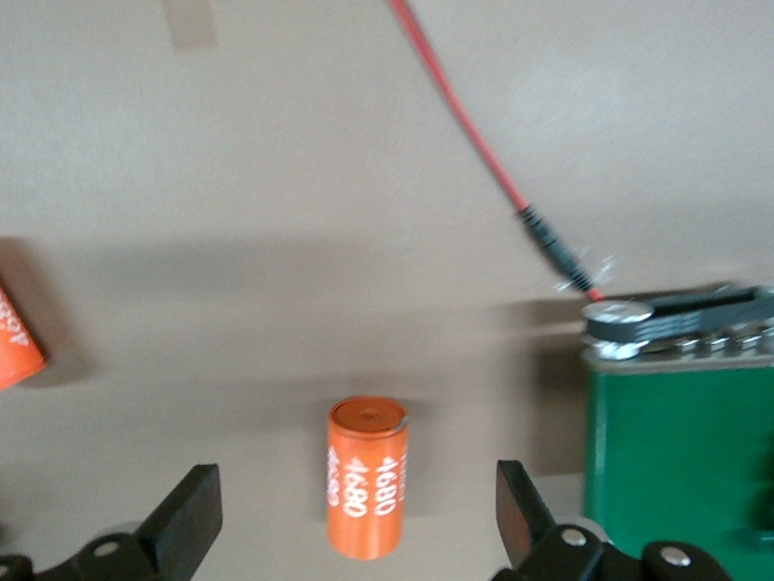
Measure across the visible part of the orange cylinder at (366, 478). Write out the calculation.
Real size: about 4.4 cm
Edges: (327, 478), (404, 478)
Apparent size = 404 - 327 = 77 px
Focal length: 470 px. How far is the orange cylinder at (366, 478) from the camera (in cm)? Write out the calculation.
Depth = focal length * real size / apparent size = 470 * 4.4 / 77 = 26.9 cm
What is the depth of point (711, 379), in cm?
21.3
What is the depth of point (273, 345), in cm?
27.8
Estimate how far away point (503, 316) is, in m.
0.276
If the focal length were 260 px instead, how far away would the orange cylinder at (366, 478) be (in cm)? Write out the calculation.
Depth = focal length * real size / apparent size = 260 * 4.4 / 77 = 14.9 cm
